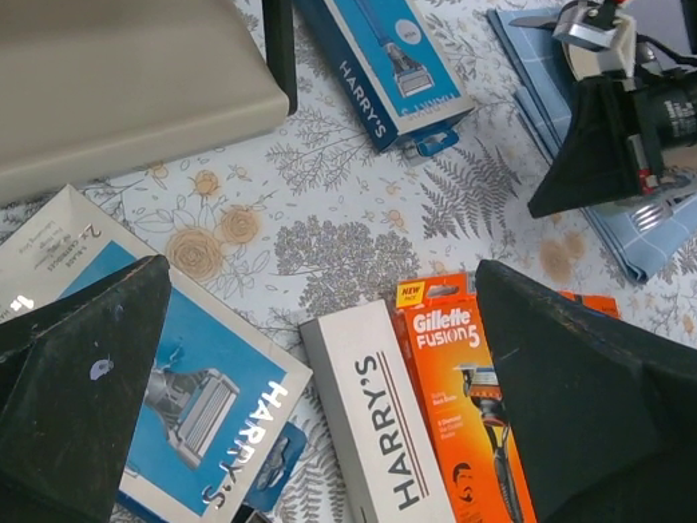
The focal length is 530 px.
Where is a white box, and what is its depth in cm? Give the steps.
Location: (383, 446)
Edge pixels: (332, 437), (418, 410)
Size in pixels = sqrt((418 - 332)^2 + (437 - 410)^2) = 90 px
True size: about 6.2 cm
Distance = focal length * true size / size in pixels = 530 * 6.2 / 90 = 36.5 cm
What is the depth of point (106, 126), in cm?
33.4
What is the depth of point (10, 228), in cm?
31.3
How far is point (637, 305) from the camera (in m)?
0.569
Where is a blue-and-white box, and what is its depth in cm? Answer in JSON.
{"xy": [410, 100], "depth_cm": 46.4}
